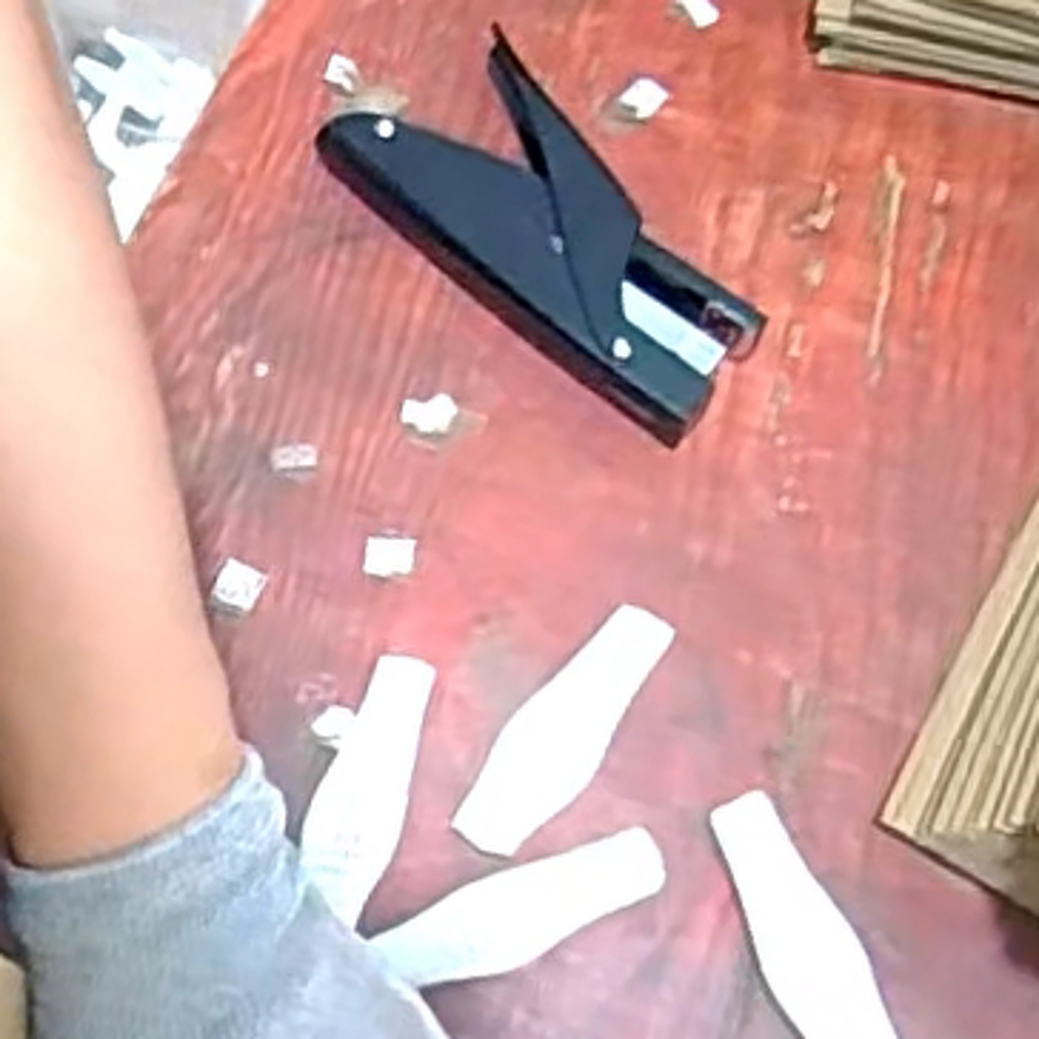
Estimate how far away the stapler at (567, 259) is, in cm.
53.1
